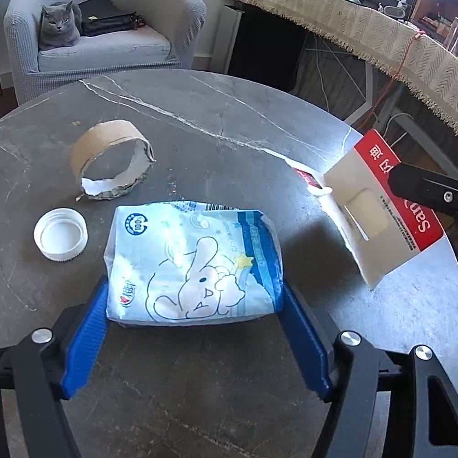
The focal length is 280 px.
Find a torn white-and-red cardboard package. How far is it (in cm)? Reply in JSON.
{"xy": [379, 212], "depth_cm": 13.5}
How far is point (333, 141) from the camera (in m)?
0.278
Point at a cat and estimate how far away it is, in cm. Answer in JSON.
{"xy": [57, 27], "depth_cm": 66.4}
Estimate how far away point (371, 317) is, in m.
0.145
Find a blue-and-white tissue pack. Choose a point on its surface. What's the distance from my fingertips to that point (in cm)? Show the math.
Where the fingertips would meet: at (194, 281), depth ≈ 13.1 cm
Blue-and-white tissue pack: at (192, 263), depth ≈ 11.4 cm
Ahead = object depth − fingertip depth = 11.4 − 13.1 = -1.7 cm
Right of the fingertips ≈ -0.1 cm
Down from the fingertips ≈ -1.2 cm
Distance = √(ahead² + right² + down²) = √((-1.7)² + (-0.1)² + (-1.2)²) = 2.1 cm
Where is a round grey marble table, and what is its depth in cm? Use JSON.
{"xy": [197, 117], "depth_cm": 25.6}
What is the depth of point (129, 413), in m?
0.097
